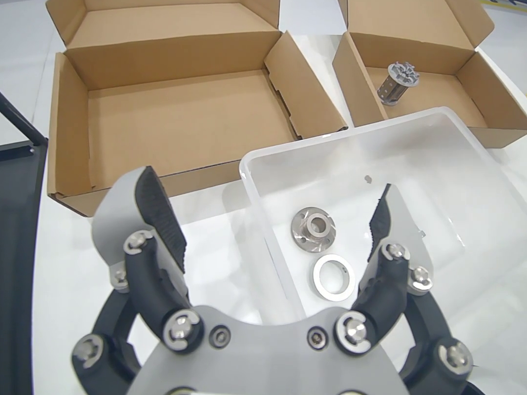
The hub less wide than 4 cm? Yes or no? no
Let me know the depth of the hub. 29.3 cm
